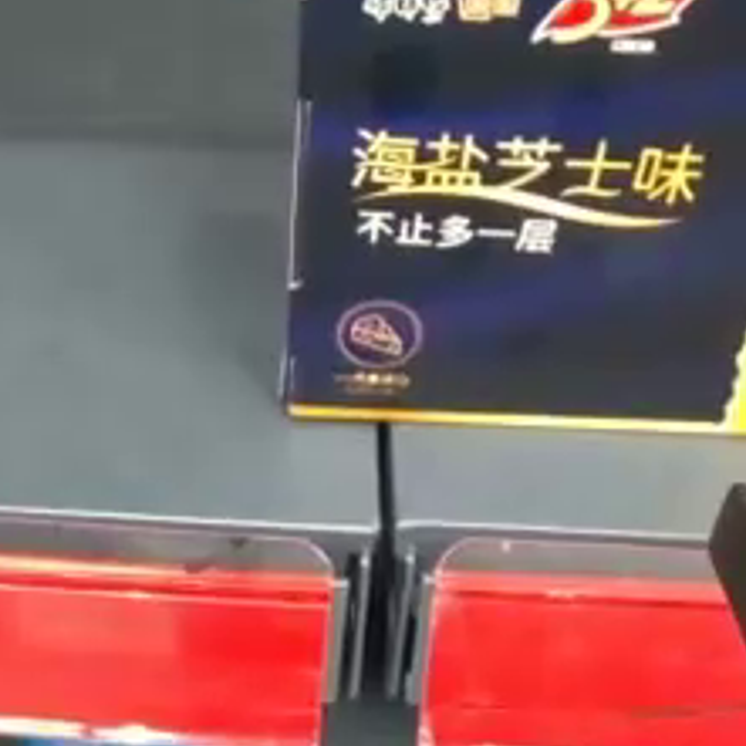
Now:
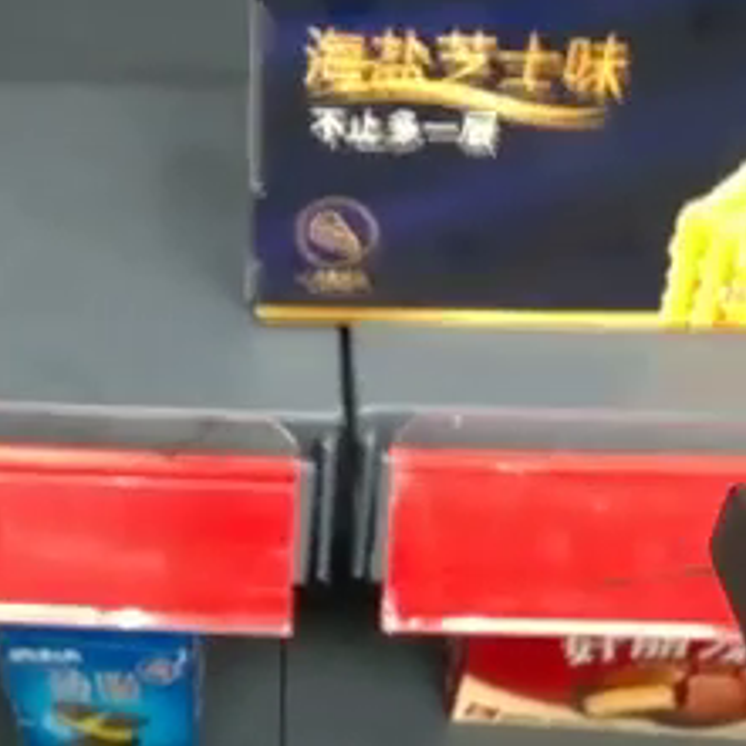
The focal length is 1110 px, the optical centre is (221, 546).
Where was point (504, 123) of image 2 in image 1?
[566, 230]
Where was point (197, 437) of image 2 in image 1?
[223, 553]
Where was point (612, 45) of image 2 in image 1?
[687, 156]
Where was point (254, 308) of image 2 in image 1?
[287, 406]
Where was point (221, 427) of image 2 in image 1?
[249, 544]
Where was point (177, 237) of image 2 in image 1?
[205, 322]
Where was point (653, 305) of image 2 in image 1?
[716, 414]
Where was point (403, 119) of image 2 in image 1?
[457, 225]
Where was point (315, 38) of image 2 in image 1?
[366, 141]
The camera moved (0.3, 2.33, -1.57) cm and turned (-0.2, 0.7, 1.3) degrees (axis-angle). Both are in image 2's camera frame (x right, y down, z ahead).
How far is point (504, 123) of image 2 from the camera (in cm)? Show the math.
In image 1: (566, 230)
Lens distortion: small
With the camera's turn undone = (566, 230) rotated by (0.2, -0.7, -1.3) degrees = (544, 219)
Parallax in y = 219 - 123 = 96 px
Pixels from centre = 219 - 546 = -327 px
Depth = (focal length * move down - pixels from centre * move ahead) / parallax = (1110 * 2.33 - (-327) * (-1.57)) / 96 = (2586.3 - 513.39) / 96 = 2072.91 / 96 = 21.6 cm
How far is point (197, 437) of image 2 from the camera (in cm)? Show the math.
In image 1: (223, 553)
Lens distortion: small
With the camera's turn undone = (223, 553) rotated by (0.2, -0.7, -1.3) degrees = (210, 549)
Parallax in y = 549 - 437 = 112 px
Pixels from centre = 549 - 546 = 3 px
Depth = (focal length * move down - pixels from centre * move ahead) / parallax = (1110 * 2.33 - 3 * (-1.57)) / 112 = (2586.3 - (-4.71)) / 112 = 2591.01 / 112 = 23.1 cm
